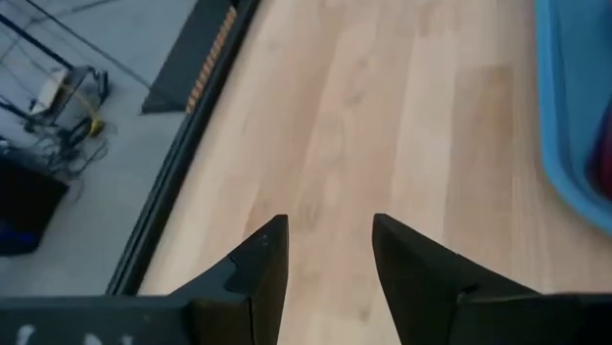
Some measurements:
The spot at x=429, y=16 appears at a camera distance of 353 mm.
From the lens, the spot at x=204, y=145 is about 406 mm away.
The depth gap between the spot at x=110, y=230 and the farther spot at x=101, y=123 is 496 mm.
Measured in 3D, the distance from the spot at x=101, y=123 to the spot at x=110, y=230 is 868 mm.
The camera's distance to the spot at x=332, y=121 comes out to 342 mm.
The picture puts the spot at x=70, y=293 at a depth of 1494 mm.
